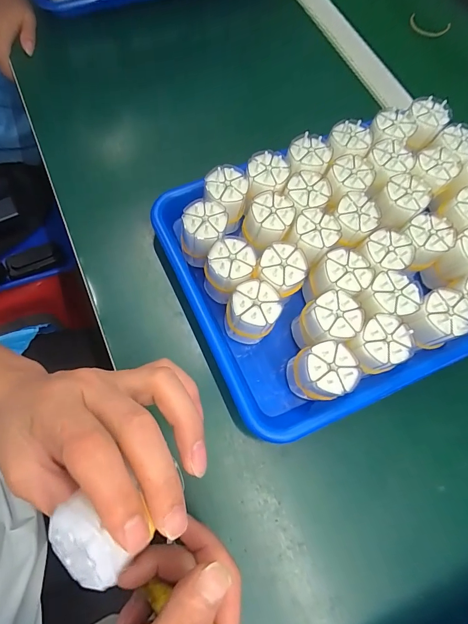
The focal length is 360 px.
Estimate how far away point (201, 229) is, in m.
0.304
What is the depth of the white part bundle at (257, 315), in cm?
30.3
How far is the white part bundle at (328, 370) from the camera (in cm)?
28.5
